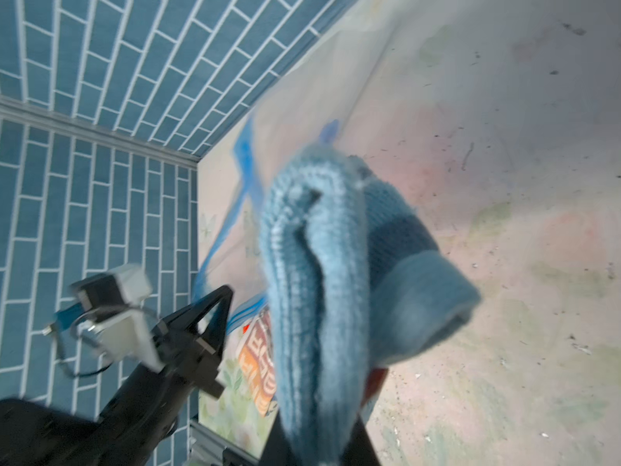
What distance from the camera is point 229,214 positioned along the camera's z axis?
0.666m

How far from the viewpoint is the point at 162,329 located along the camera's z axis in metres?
0.236

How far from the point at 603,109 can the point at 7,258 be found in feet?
3.142

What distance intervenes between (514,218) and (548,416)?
166mm

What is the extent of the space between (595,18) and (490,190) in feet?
0.500

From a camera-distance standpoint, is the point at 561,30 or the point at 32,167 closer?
the point at 561,30

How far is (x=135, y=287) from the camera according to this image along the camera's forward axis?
221 millimetres

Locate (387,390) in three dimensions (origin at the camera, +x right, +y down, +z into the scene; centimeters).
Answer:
(9.7, 18.7, 32.6)

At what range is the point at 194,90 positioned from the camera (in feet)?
2.025

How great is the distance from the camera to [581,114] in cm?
23.0

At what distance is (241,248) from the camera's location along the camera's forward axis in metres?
0.609

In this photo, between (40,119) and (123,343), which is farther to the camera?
(40,119)

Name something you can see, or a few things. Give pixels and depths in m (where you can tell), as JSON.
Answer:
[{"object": "folded towel", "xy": [318, 262]}, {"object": "orange patterned towel", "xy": [257, 362], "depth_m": 0.518}]

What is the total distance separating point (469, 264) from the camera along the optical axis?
277 millimetres

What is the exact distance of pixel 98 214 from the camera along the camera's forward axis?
26.75 inches

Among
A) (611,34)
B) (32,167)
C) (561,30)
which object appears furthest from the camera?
(32,167)

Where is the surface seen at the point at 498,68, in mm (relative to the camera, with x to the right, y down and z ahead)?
(198, -161, 280)

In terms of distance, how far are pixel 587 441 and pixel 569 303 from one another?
0.336 ft
